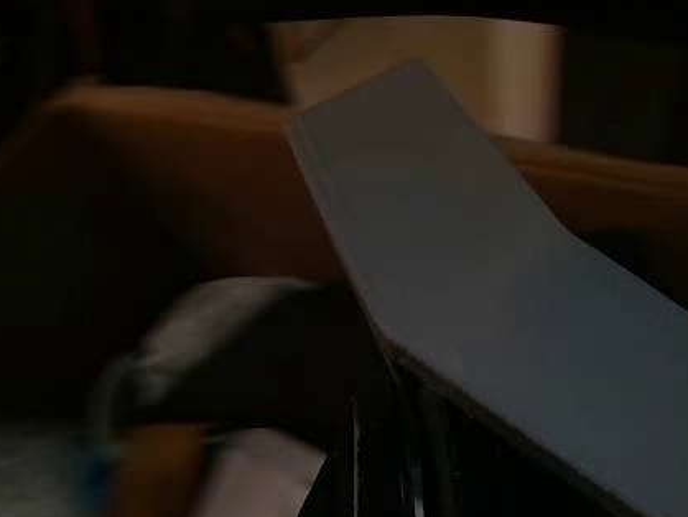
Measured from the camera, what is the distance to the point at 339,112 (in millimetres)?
110

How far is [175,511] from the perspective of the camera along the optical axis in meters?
0.257

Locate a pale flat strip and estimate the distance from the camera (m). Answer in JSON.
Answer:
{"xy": [555, 366], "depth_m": 0.072}

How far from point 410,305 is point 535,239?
23mm

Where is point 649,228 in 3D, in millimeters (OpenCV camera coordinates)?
(133, -13, 289)

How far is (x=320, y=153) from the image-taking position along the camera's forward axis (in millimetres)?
101

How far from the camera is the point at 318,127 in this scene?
0.107 metres

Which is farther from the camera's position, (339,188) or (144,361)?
(144,361)

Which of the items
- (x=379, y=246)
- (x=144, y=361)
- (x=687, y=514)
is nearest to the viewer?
(x=687, y=514)

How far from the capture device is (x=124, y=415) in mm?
347

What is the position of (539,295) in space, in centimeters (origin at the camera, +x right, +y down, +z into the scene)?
(2.3, 0.4, 8.0)

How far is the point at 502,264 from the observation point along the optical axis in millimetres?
84

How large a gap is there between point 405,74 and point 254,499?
186 mm

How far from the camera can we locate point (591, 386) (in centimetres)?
7.0

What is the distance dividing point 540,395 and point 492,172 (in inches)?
1.56

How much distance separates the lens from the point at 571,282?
82 mm

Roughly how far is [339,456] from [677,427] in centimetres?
3.6
